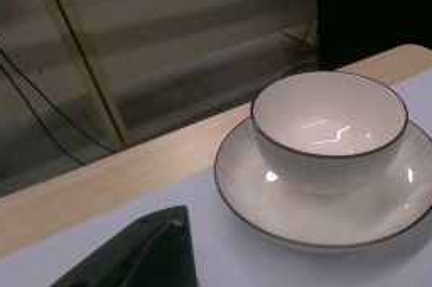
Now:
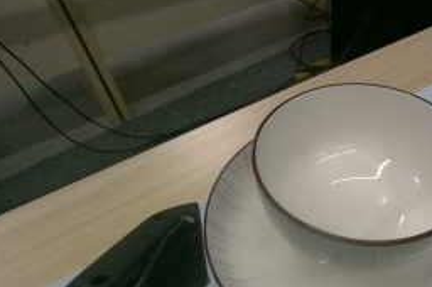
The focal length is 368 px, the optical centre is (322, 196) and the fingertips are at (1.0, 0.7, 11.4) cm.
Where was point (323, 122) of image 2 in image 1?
[302, 99]
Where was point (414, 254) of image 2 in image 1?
[367, 176]
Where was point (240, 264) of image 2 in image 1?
[242, 197]
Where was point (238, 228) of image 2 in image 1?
[240, 177]
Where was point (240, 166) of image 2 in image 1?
[240, 133]
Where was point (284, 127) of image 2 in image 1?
[274, 102]
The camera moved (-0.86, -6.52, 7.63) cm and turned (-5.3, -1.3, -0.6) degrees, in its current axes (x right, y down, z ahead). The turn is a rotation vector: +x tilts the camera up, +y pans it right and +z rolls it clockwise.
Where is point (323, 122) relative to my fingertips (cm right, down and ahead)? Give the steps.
Same point in image 1: (302, 99)
Lens distortion: small
With the camera's turn undone = (302, 99) rotated by (5.3, 1.3, 0.6) degrees = (311, 62)
Shift in y = 62 - 122 = -60 px
Pixels from centre = 62 - 196 = -134 px
Depth = (focal length * move down - pixels from centre * move ahead) / shift = (368 * (-6.52) - (-134) * 7.63) / (-60) = (-2399.36 - (-1022.42)) / (-60) = -1376.94 / (-60) = 22.9 cm
Right of the camera = (x - centre x) * depth / focal length = (323 - 322) * 22.9 / 368 = 0.1 cm
Down from the camera = (y - centre y) * depth / focal length = (122 - 196) * 22.9 / 368 = -4.6 cm
Offset = (right, down, depth) - fingertips = (0.1, -4.6, 22.9) - (1.0, 0.7, 11.4) = (-0.9, -5.3, 11.5) cm
Between the fingers? no
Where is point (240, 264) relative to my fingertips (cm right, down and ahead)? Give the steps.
Same point in image 1: (242, 197)
Lens distortion: small
With the camera's turn undone = (242, 197) rotated by (5.3, 1.3, 0.6) degrees = (251, 162)
Shift in y = 162 - 264 = -102 px
Pixels from centre = 162 - 196 = -34 px
Depth = (focal length * move down - pixels from centre * move ahead) / shift = (368 * (-6.52) - (-34) * 7.63) / (-102) = (-2399.36 - (-259.42)) / (-102) = -2139.94 / (-102) = 21.0 cm
Right of the camera = (x - centre x) * depth / focal length = (240 - 322) * 21.0 / 368 = -4.7 cm
Down from the camera = (y - centre y) * depth / focal length = (264 - 196) * 21.0 / 368 = 3.9 cm
Offset = (right, down, depth) - fingertips = (-4.7, 3.9, 21.0) - (1.0, 0.7, 11.4) = (-5.7, 3.2, 9.6) cm
Between the fingers? no
